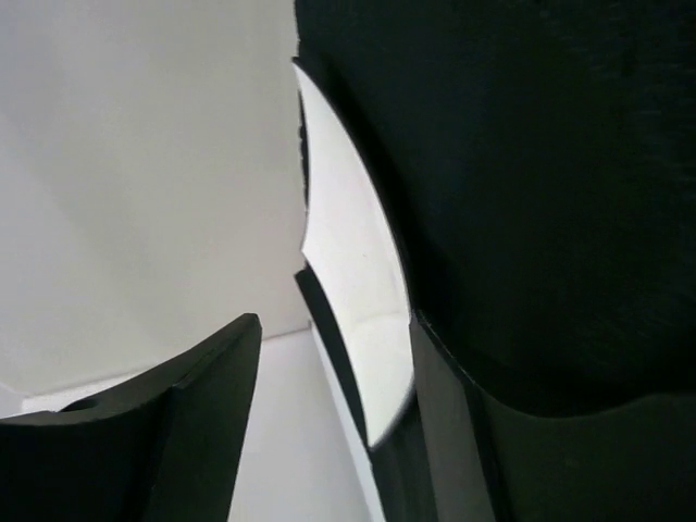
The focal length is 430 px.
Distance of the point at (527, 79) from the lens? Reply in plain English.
The camera sees the point at (527, 79) at a depth of 0.105 meters.
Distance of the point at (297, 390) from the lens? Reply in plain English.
The camera sees the point at (297, 390) at a depth of 0.831 meters.
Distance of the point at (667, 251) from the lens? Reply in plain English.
The camera sees the point at (667, 251) at a depth of 0.079 meters.
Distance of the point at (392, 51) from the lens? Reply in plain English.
The camera sees the point at (392, 51) at a depth of 0.182 meters.
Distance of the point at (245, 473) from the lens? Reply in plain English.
The camera sees the point at (245, 473) at a depth of 0.737 meters.
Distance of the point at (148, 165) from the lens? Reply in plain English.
The camera sees the point at (148, 165) at a depth of 0.476 meters.
